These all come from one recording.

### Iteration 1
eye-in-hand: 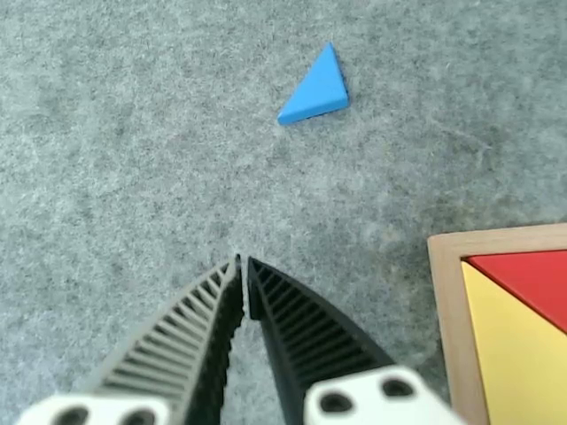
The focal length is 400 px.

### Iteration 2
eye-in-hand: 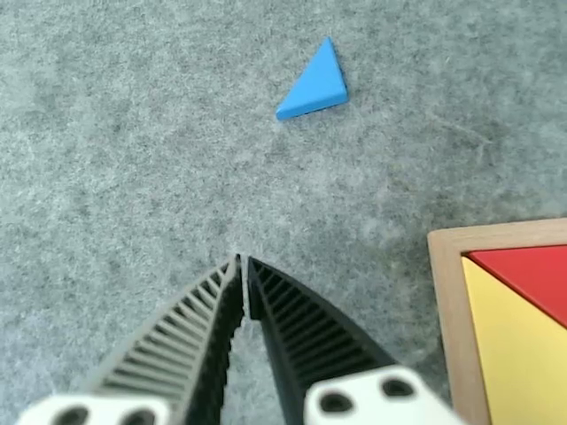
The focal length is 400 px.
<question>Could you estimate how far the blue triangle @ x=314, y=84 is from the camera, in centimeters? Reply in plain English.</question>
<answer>The distance from the camera to the blue triangle @ x=314, y=84 is 18 cm.</answer>
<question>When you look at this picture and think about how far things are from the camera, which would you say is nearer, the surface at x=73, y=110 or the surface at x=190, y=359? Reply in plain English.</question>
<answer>Of the surface at x=73, y=110 and the surface at x=190, y=359, the camera is closer to the surface at x=190, y=359.</answer>
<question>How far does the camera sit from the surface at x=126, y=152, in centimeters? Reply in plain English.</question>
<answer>The estimated depth of the surface at x=126, y=152 from the camera is 20 cm.</answer>
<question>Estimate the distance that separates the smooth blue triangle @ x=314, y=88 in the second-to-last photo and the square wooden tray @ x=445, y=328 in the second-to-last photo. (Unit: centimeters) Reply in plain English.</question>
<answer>The segment joining the smooth blue triangle @ x=314, y=88 in the second-to-last photo and the square wooden tray @ x=445, y=328 in the second-to-last photo has a length of 12 cm.</answer>
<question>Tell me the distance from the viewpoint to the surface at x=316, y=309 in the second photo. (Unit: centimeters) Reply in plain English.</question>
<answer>The picture puts the surface at x=316, y=309 in the second photo at a depth of 10 cm.</answer>
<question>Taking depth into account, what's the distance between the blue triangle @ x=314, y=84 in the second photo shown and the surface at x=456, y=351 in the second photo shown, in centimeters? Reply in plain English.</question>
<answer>The blue triangle @ x=314, y=84 in the second photo shown and the surface at x=456, y=351 in the second photo shown are 12 cm apart.</answer>
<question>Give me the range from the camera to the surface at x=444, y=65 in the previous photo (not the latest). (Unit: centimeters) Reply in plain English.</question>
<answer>From where the picture was taken, the surface at x=444, y=65 in the previous photo (not the latest) is about 18 cm away.</answer>
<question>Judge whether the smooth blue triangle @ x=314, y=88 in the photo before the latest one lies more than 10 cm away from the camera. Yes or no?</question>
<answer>Yes.</answer>
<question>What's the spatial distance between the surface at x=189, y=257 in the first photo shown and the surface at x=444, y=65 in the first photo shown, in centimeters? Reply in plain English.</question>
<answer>From the surface at x=189, y=257 in the first photo shown to the surface at x=444, y=65 in the first photo shown it is 14 cm.</answer>
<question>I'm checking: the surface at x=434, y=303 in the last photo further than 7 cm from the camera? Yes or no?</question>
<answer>Yes.</answer>
